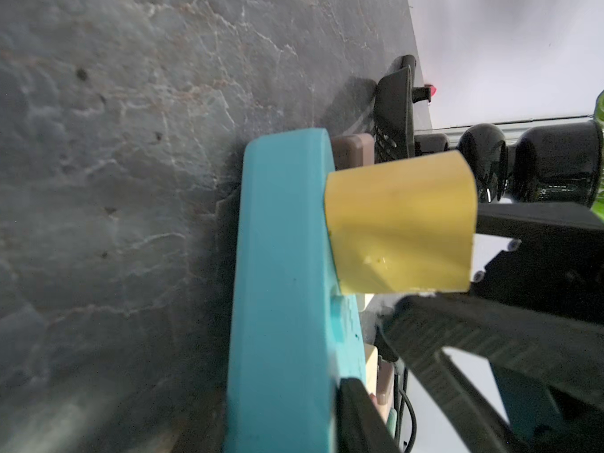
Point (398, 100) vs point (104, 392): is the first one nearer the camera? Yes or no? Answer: no
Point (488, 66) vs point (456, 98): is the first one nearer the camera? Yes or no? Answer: yes
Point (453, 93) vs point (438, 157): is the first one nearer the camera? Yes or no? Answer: no
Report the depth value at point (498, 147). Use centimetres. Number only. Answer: 33.9
